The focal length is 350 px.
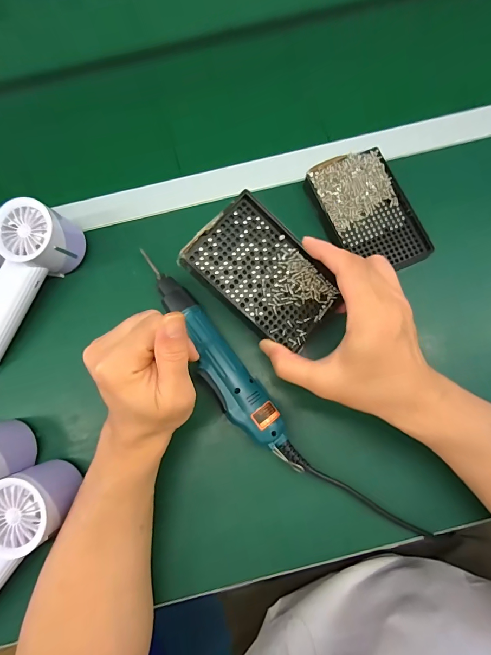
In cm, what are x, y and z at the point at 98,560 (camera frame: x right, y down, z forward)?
(-11.1, 17.6, 26.6)

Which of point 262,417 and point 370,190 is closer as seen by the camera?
point 262,417

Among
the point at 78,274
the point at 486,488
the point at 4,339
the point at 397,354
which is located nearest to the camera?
the point at 397,354

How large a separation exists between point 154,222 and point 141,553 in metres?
0.350

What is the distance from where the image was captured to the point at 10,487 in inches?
11.60

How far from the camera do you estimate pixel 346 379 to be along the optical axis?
276mm

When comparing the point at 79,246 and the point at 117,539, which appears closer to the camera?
the point at 117,539

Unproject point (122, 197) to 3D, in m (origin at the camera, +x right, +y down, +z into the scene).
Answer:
(-0.145, -0.153, 0.416)

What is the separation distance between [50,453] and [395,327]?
1.167 feet

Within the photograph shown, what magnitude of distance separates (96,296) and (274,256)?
24.0 cm

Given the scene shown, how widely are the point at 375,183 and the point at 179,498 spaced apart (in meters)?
0.389

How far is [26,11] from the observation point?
59.4 centimetres

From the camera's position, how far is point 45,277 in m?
0.387

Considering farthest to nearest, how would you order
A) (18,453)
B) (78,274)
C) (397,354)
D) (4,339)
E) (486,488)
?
1. (78,274)
2. (4,339)
3. (18,453)
4. (486,488)
5. (397,354)

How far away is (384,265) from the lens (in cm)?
30.4

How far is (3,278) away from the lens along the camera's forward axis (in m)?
0.360

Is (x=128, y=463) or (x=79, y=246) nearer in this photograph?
(x=128, y=463)

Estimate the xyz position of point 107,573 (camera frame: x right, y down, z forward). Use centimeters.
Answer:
(-10.3, 18.5, 26.5)

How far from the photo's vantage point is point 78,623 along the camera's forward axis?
0.854 ft

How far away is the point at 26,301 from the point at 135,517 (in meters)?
0.246

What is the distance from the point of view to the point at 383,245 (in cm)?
38.6

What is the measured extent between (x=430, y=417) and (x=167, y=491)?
0.800ft

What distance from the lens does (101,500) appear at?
274mm
